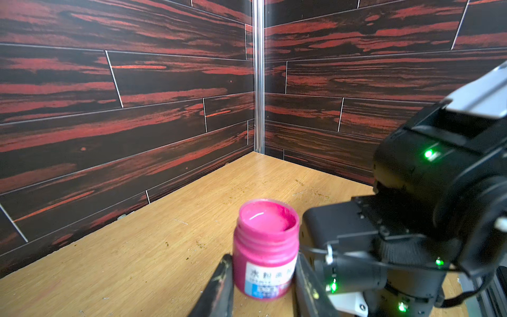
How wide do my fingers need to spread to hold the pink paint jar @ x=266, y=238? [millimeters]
Around 29 millimeters across.

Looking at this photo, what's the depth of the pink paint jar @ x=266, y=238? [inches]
About 2.8 inches.

